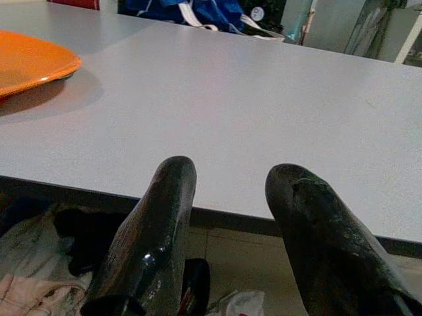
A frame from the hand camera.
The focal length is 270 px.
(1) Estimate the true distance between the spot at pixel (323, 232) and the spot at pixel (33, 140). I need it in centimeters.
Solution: 21.7
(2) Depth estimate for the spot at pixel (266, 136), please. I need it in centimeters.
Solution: 25.8
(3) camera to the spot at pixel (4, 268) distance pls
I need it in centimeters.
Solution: 55.7
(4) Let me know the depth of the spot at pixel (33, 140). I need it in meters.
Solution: 0.203
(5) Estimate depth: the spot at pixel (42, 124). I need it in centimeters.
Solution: 22.1
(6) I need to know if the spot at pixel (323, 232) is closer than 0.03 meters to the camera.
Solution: No.
